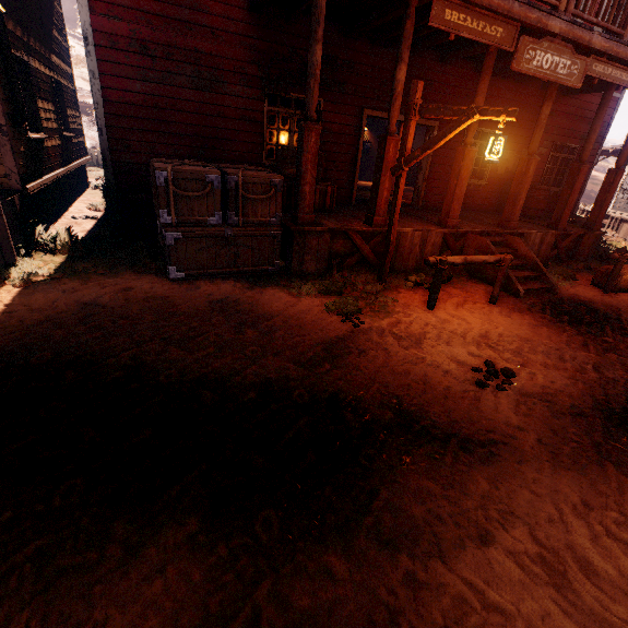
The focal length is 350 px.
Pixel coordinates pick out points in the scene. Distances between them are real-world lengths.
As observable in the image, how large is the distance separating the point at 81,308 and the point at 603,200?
509 inches

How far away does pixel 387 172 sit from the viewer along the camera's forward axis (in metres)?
6.83

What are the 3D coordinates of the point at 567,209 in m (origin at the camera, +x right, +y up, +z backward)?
(6.84, 2.81, -9.34)

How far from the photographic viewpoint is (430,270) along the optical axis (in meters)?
7.96

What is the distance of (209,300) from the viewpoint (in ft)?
18.2

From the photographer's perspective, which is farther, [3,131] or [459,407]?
[3,131]

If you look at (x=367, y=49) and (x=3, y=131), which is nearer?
(x=3, y=131)

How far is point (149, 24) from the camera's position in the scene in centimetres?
678

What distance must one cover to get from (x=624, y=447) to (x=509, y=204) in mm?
6948

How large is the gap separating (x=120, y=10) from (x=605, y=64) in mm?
9553

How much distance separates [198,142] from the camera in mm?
7850

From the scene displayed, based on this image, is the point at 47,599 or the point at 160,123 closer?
the point at 47,599

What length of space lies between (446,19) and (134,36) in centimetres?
556

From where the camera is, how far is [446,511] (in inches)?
98.3

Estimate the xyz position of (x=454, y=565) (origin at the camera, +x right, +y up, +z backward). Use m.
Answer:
(0.91, -1.62, -2.17)

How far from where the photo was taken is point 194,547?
2152 mm

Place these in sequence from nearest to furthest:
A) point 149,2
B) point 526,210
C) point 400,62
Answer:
point 400,62
point 149,2
point 526,210

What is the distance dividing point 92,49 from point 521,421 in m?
9.05

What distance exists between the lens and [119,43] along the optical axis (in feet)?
22.1

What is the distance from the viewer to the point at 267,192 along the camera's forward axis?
634 cm

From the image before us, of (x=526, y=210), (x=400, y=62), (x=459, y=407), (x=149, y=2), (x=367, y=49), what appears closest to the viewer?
(x=459, y=407)

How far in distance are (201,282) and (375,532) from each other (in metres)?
4.95

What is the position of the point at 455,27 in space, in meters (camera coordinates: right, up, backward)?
(2.31, 4.63, -5.76)
